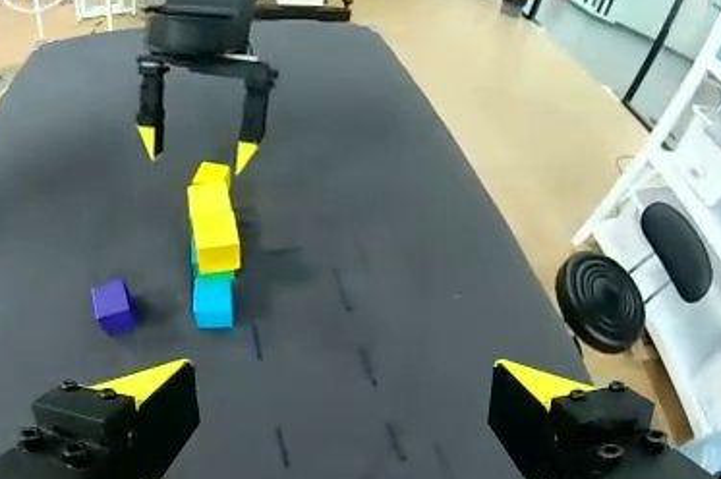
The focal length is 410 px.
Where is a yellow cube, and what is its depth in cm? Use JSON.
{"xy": [215, 228], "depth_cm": 27.0}
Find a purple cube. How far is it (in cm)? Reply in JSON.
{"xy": [111, 300], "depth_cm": 27.5}
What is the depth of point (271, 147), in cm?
46.9
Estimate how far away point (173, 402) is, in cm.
8.4
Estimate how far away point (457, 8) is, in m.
3.322
